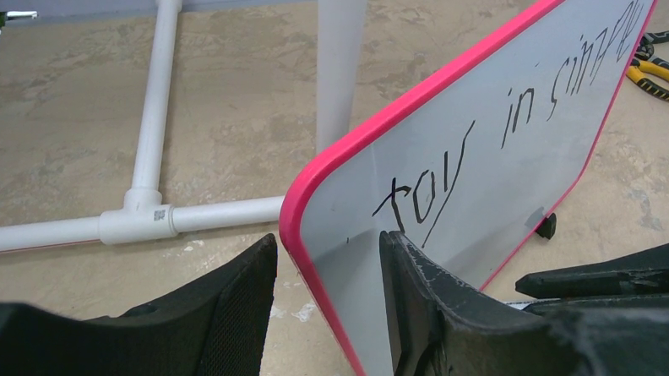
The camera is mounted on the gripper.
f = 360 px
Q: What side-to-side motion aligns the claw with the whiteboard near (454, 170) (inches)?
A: right by 2.4 in
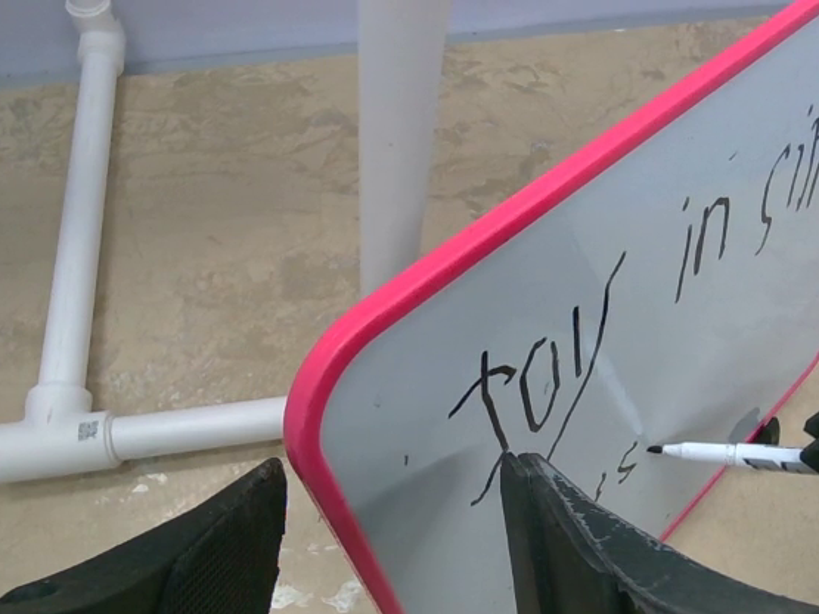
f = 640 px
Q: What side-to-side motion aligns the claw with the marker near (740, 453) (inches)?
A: right by 5.0 in
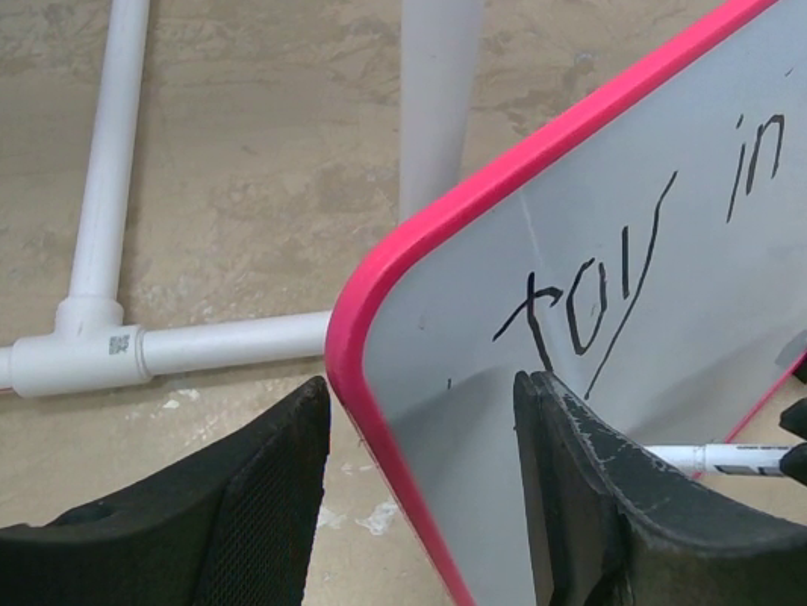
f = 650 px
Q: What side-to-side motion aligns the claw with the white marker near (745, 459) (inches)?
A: right by 3.7 in
